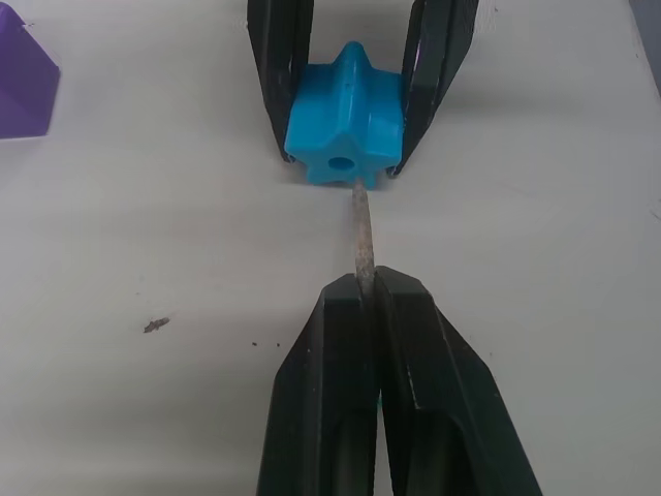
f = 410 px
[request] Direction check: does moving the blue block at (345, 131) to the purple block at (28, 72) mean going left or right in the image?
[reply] left
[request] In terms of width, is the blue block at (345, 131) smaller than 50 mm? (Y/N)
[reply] Y
